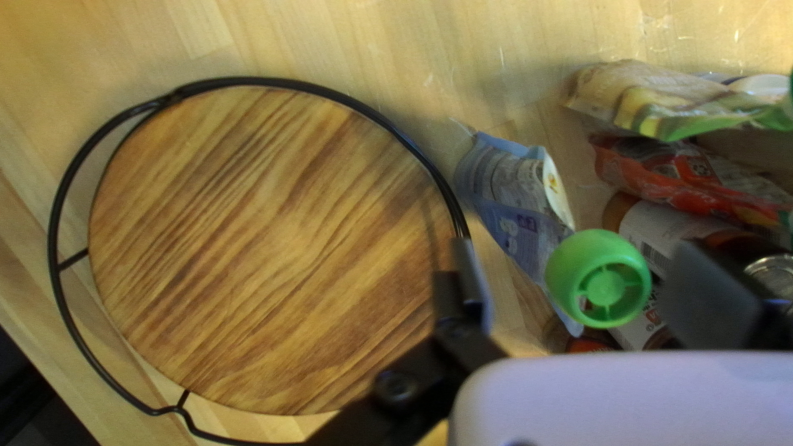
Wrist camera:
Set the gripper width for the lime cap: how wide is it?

Probably around 1.3 inches.

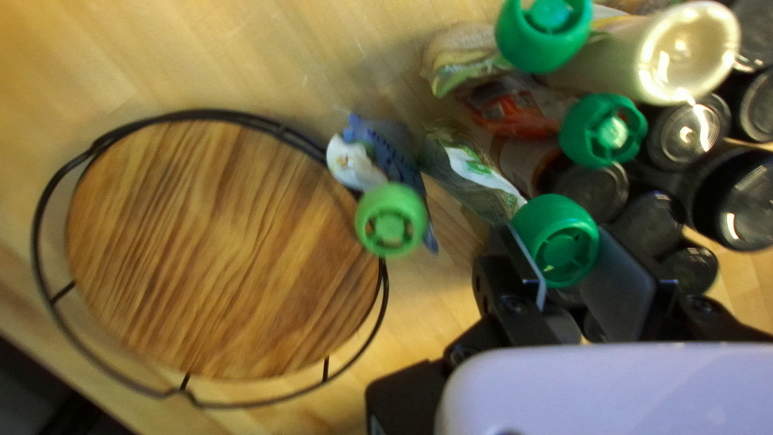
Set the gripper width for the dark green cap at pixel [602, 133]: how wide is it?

Probably around 1.3 inches.

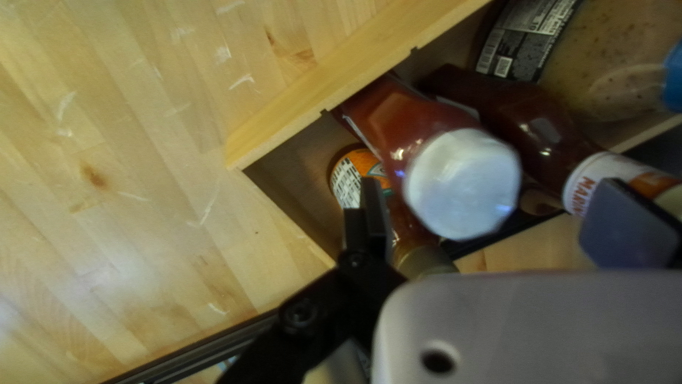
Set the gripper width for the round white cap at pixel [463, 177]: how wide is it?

Probably around 1.9 inches.

